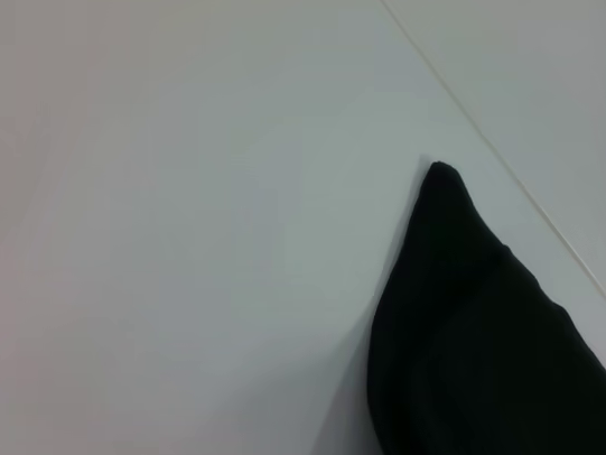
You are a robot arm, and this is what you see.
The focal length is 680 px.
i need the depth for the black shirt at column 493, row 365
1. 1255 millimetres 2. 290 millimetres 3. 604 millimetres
2. 290 millimetres
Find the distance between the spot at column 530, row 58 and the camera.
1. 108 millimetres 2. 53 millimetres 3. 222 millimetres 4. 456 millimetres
4. 456 millimetres
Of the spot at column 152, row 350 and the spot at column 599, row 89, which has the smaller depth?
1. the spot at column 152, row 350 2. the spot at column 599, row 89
1. the spot at column 152, row 350
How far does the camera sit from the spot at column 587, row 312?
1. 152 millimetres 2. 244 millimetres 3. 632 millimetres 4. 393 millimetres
4. 393 millimetres
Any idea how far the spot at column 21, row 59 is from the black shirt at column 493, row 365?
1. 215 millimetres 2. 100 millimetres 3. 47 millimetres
1. 215 millimetres
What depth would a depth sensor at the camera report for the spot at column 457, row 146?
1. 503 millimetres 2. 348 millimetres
2. 348 millimetres
